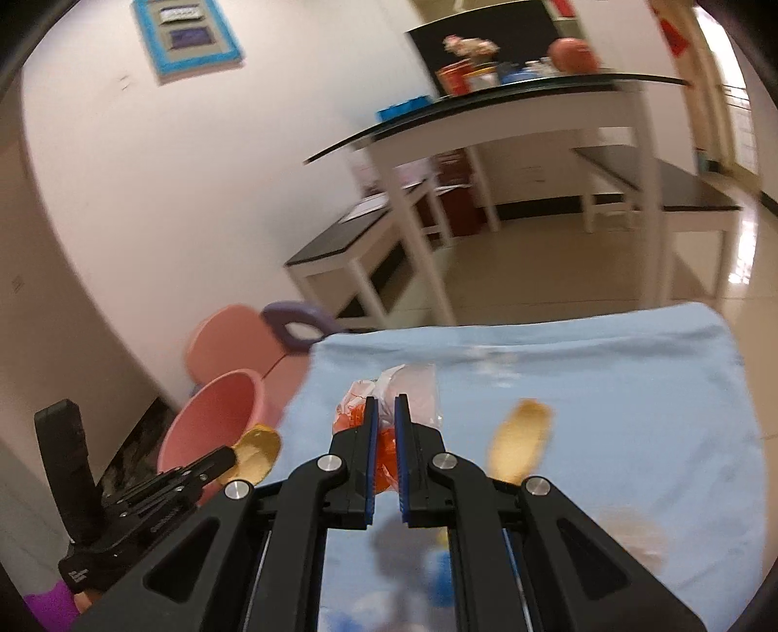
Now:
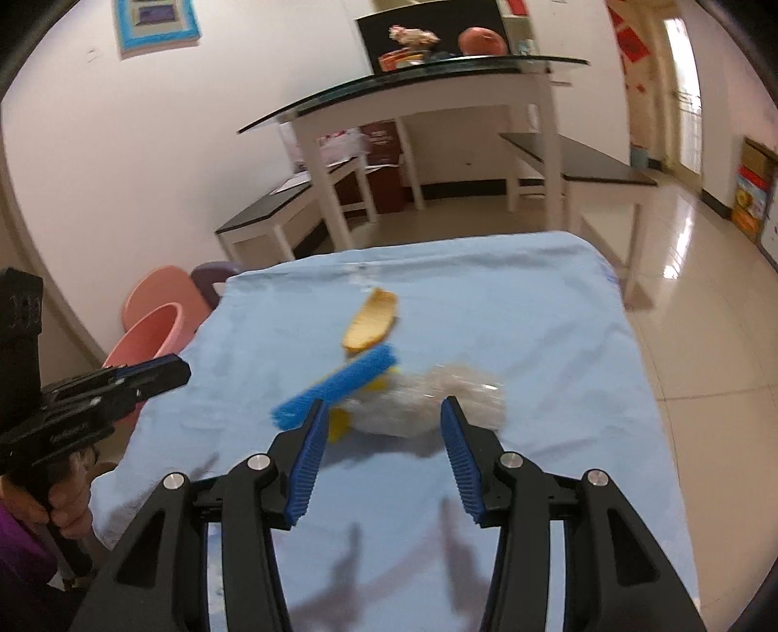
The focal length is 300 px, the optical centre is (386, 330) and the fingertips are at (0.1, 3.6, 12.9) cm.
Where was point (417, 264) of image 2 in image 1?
[559, 353]
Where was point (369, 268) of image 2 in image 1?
[503, 355]
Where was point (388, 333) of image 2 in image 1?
[539, 453]
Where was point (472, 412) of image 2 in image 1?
[645, 561]
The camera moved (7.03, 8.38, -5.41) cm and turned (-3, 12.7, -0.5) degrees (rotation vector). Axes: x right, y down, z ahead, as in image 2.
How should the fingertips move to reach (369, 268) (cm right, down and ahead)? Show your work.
Same point in image 1: (503, 355)
Lens distortion: small
Corrected for the turn = (503, 355) rotated by (3, -12.7, 0.5) degrees = (431, 339)
Parallax in y = 339 - 268 = 71 px
Pixels from centre = 339 - 330 = 9 px
Depth = (focal length · move down - pixels from centre · move ahead) / parallax = (300 · 8.38 - 9 · (-5.41)) / 71 = (2514 - (-48.69)) / 71 = 2562.69 / 71 = 36.1 cm
Right of the camera = (x - centre x) · depth / focal length = (369 - 386) · 36.1 / 300 = -2.0 cm
Down from the camera = (y - centre y) · depth / focal length = (268 - 330) · 36.1 / 300 = -7.5 cm
Offset = (right, down, depth) - fingertips = (-2.0, -7.5, 36.1) - (0.1, 3.6, 12.9) = (-2.1, -11.1, 23.2) cm
Is that point where the fingertips would close? no
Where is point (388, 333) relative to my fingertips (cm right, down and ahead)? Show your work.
Same point in image 1: (539, 453)
Lens distortion: too large to triangulate
Estimated depth ≈ 27.9 cm
Right of the camera = (x - centre x) · depth / focal length = (388 - 386) · 27.9 / 300 = 0.2 cm
Down from the camera = (y - centre y) · depth / focal length = (333 - 330) · 27.9 / 300 = 0.3 cm
Offset = (right, down, depth) - fingertips = (0.2, 0.3, 27.9) - (0.1, 3.6, 12.9) = (0.1, -3.3, 15.0) cm
Is that point where the fingertips would close? no
